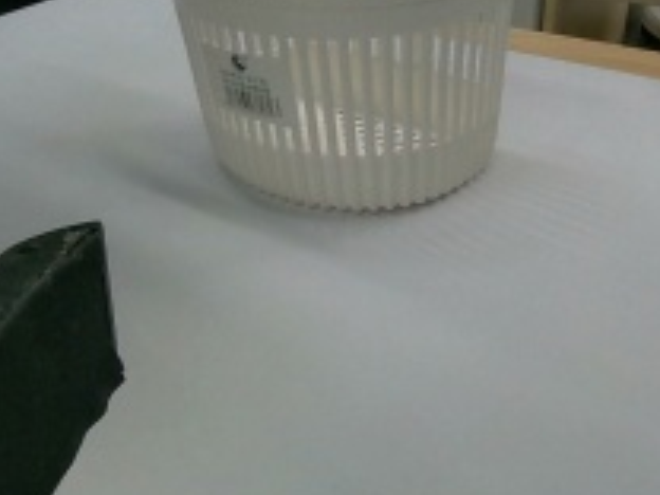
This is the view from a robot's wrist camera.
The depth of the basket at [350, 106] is 27 centimeters.
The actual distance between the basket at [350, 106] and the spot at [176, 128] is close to 15 centimeters.
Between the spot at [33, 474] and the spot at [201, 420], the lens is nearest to the spot at [33, 474].
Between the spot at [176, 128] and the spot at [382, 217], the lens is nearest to the spot at [382, 217].
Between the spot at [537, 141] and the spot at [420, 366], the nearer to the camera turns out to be the spot at [420, 366].
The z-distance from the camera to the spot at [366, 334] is 24 centimeters.
